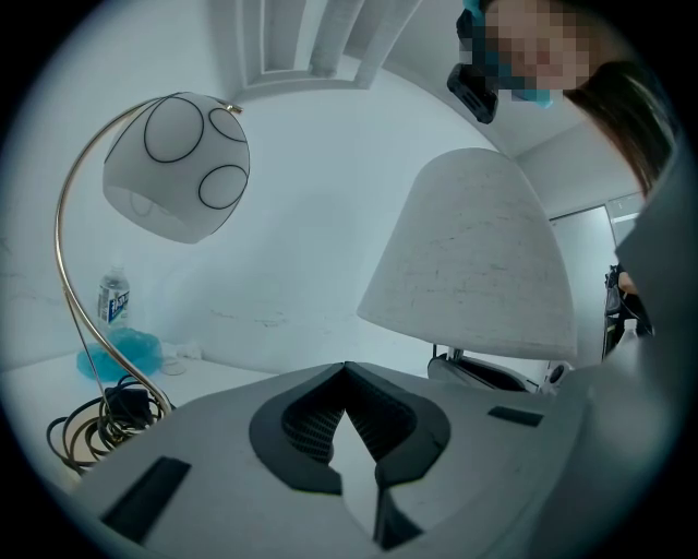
[request] How much farther from the camera is the spot at [298, 147] than the spot at [389, 383]? [m]
[reply] 0.332 metres
[request] Length of the straight line joining the spot at [275, 157] and the spot at [220, 207]? [m]
[reply] 0.427 metres
[request] Depth to the spot at [275, 157], please. [m]
[reply] 0.384 metres
[request] Next: the spot at [320, 168] or the spot at [260, 357], which is closer to the camera?
[reply] the spot at [260, 357]
[request] Report the depth value at the spot at [220, 207]. [m]
[reply] 0.099 metres
